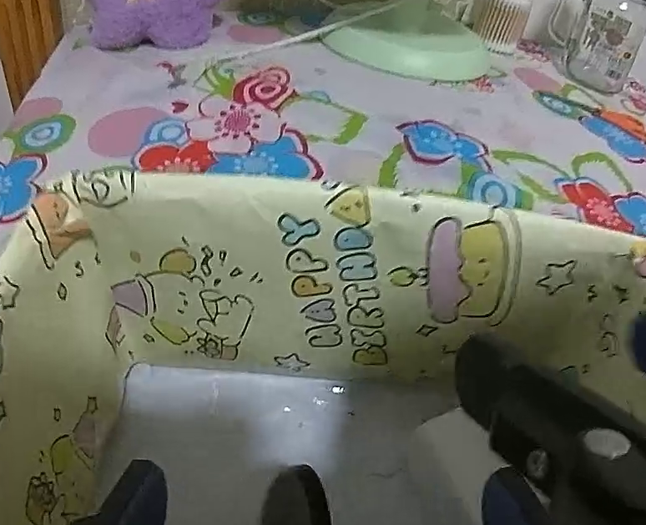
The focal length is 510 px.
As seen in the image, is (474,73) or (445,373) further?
(474,73)

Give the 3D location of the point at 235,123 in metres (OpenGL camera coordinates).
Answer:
(-0.060, 0.097, -0.345)

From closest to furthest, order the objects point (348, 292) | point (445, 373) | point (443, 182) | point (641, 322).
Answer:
point (641, 322)
point (348, 292)
point (445, 373)
point (443, 182)

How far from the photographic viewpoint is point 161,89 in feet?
1.233

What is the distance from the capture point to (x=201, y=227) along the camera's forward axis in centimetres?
14.6

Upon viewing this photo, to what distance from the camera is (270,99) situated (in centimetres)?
37.3

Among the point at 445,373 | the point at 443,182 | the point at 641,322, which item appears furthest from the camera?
the point at 443,182

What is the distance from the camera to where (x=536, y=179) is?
344 mm

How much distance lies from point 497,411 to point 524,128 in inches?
14.62

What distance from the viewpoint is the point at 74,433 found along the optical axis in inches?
5.49

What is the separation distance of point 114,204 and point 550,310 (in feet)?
0.484

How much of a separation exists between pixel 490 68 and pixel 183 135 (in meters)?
0.329

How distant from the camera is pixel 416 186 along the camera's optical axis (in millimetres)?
311

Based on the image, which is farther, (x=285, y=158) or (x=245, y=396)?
(x=285, y=158)

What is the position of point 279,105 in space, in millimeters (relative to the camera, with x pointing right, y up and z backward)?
(-32, 117, -368)

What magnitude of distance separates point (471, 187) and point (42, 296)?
0.862ft

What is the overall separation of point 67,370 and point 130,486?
2.49 inches

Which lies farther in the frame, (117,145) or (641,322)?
(117,145)

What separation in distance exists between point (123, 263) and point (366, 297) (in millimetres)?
79

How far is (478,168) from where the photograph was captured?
0.338 metres

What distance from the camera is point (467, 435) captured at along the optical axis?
163 mm

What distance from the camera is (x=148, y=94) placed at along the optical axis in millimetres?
370

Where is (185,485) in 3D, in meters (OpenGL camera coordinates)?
(-0.049, -0.078, -0.166)
